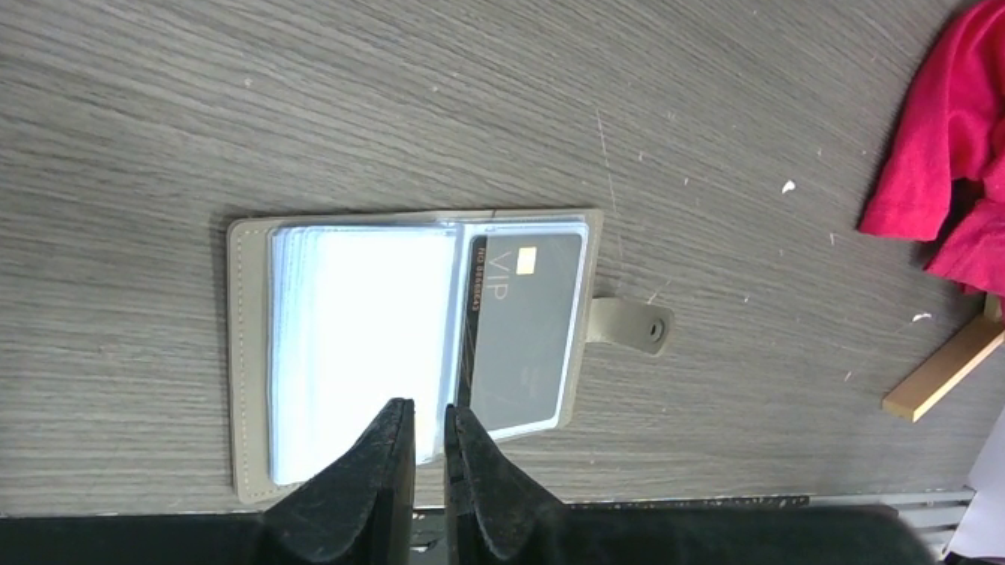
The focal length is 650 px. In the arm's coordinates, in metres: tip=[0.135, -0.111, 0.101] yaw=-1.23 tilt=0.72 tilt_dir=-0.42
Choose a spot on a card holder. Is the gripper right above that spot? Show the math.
Card holder: pixel (356, 334)
Spot straight below the gripper: (296, 310)
Gap right in the image ~ 0.022 m
Gap up in the image ~ -0.013 m
Image right, in the arm's axes = (cos(yaw), sin(yaw)) = (cos(-1.23), sin(-1.23)) = (0.334, -0.942)
Image up, in the arm's axes = (-sin(yaw), cos(yaw)) = (0.942, 0.334)
Move = gap right * image right + gap up * image up = 0.022 * (0.334, -0.942) + (-0.013) * (0.942, 0.334) = (-0.005, -0.025) m
Target = tip + move = (0.135, -0.111) + (-0.005, -0.025) = (0.130, -0.136) m
Distance to move = sqrt((-0.005)**2 + (-0.025)**2) = 0.025 m
Lined up (within 0.02 m)? 0.025 >= 0.02, so no
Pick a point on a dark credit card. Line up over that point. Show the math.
Dark credit card: pixel (528, 326)
Spot straight below the gripper: (296, 310)
Gap right in the image ~ 0.099 m
Gap up in the image ~ -0.023 m
Image right, in the arm's axes = (cos(yaw), sin(yaw)) = (cos(-1.23), sin(-1.23)) = (0.334, -0.942)
Image up, in the arm's axes = (-sin(yaw), cos(yaw)) = (0.942, 0.334)
Move = gap right * image right + gap up * image up = 0.099 * (0.334, -0.942) + (-0.023) * (0.942, 0.334) = (0.011, -0.101) m
Target = tip + move = (0.135, -0.111) + (0.011, -0.101) = (0.146, -0.212) m
Distance to move = sqrt(0.011**2 + (-0.101)**2) = 0.102 m
Lined up to begin with (within 0.02 m)? 0.102 >= 0.02, so no
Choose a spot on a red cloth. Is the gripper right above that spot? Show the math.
Red cloth: pixel (984, 169)
Spot straight below the gripper: (296, 310)
Gap right in the image ~ 0.414 m
Gap up in the image ~ 0.026 m
Image right, in the arm's axes = (cos(yaw), sin(yaw)) = (cos(-1.23), sin(-1.23)) = (0.334, -0.942)
Image up, in the arm's axes = (-sin(yaw), cos(yaw)) = (0.942, 0.334)
Move = gap right * image right + gap up * image up = 0.414 * (0.334, -0.942) + 0.026 * (0.942, 0.334) = (0.163, -0.381) m
Target = tip + move = (0.135, -0.111) + (0.163, -0.381) = (0.298, -0.492) m
Distance to move = sqrt(0.163**2 + (-0.381)**2) = 0.414 m
Lined up (within 0.02 m)? 0.414 >= 0.02, so no
